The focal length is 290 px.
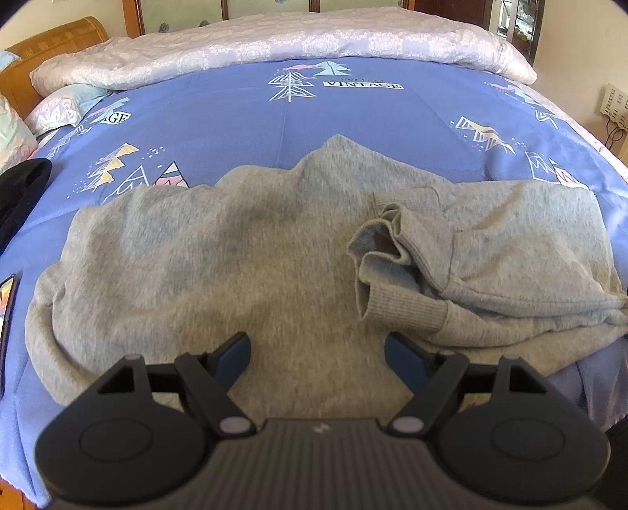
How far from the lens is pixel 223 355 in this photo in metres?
0.105

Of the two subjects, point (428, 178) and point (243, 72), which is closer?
point (428, 178)

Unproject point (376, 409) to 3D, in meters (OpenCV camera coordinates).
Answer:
(0.028, 0.070, 0.132)

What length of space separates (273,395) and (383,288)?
76 millimetres

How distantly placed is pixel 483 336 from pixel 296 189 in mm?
165

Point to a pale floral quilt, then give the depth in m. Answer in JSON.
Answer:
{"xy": [314, 43], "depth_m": 0.636}

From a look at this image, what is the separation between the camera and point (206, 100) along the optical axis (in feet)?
1.536

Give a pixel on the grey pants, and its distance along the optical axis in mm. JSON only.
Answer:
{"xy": [220, 251], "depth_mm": 175}

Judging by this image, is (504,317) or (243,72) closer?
(504,317)

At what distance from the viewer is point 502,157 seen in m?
0.325

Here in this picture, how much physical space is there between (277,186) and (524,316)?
0.191m

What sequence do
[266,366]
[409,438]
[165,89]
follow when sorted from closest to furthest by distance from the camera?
[409,438]
[266,366]
[165,89]

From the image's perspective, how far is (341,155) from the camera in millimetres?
229

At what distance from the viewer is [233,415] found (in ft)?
0.201

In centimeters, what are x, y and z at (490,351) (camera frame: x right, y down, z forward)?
(10.2, 5.0, 15.0)

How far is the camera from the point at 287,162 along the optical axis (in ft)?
1.000

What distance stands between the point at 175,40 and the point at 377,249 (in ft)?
4.615

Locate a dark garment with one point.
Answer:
[24,192]

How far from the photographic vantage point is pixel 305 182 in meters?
0.225

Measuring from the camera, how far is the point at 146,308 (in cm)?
14.5

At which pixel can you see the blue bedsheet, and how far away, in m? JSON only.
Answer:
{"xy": [236, 118], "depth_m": 0.398}
